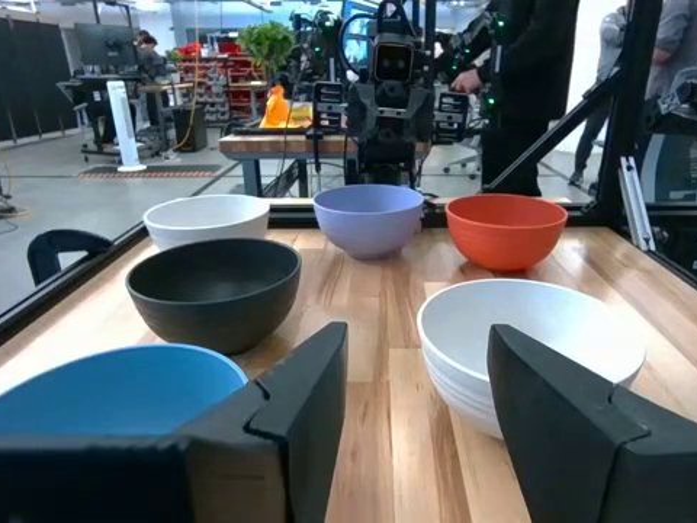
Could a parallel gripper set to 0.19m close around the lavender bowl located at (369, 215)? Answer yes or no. Yes
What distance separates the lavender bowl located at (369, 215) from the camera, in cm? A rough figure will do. About 56cm
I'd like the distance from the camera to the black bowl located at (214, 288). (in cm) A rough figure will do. About 47cm
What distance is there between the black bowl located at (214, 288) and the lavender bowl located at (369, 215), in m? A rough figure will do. About 0.20m
